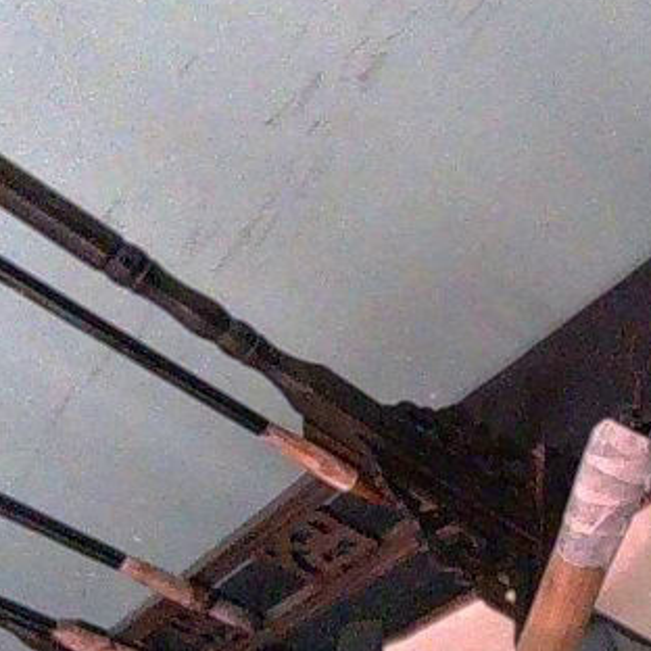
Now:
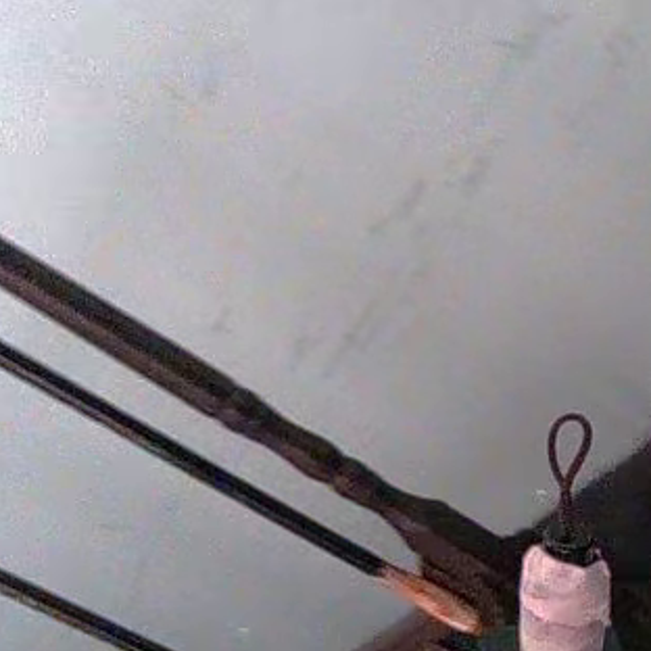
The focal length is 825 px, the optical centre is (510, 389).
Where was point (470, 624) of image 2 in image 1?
[351, 484]
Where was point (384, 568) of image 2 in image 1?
[270, 428]
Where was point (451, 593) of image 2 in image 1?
[333, 455]
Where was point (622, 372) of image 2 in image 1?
[509, 276]
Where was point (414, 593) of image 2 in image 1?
[298, 452]
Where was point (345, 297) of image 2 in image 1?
[239, 190]
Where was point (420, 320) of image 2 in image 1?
[314, 217]
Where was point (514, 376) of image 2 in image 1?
[406, 277]
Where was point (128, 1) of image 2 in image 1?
out of view
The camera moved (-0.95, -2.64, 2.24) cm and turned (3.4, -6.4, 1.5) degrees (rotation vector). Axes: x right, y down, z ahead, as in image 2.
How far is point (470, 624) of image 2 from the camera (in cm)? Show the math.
Same point in image 1: (351, 484)
Lens distortion: small
Corrected for the turn = (351, 484) rotated by (-3.4, 6.4, -1.5) degrees = (447, 535)
Disparity in y = 535 - 624 = -89 px
Pixels from centre = 535 - 389 = 146 px
Depth = (focal length * move down - pixels from centre * move ahead) / disparity = (825 * (-2.64) - 146 * 2.24) / (-89) = (-2178 - 327.04) / (-89) = -2505.04 / (-89) = 28.1 cm
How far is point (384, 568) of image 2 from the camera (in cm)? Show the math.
Same point in image 1: (270, 428)
Lens distortion: small
Corrected for the turn = (270, 428) rotated by (-3.4, 6.4, -1.5) degrees = (368, 481)
Disparity in y = 481 - 568 = -87 px
Pixels from centre = 481 - 389 = 92 px
Depth = (focal length * move down - pixels from centre * move ahead) / disparity = (825 * (-2.64) - 92 * 2.24) / (-87) = (-2178 - 206.08) / (-87) = -2384.08 / (-87) = 27.4 cm
